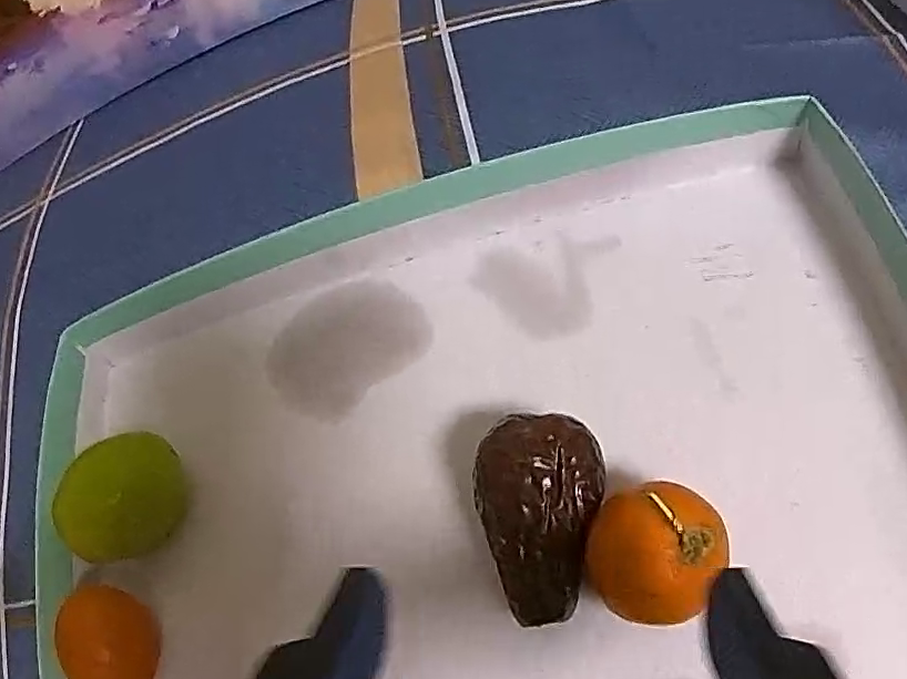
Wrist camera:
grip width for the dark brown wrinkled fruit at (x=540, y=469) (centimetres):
2.8
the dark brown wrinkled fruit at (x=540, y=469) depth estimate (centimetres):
16.6
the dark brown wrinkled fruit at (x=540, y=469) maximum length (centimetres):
5.4
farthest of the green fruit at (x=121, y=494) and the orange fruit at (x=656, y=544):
green fruit
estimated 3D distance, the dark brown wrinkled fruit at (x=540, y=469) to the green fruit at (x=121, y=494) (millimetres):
132
